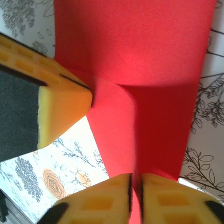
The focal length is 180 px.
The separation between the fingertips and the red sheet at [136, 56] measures 6.3 cm.
